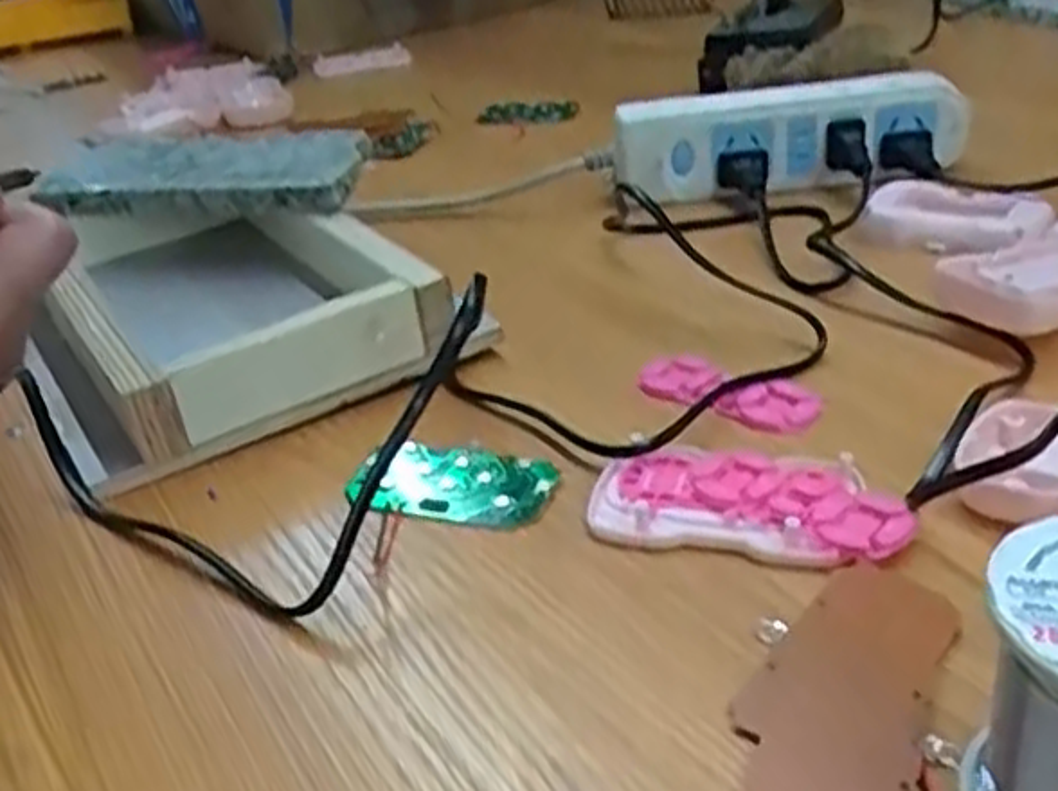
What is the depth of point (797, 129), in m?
0.616
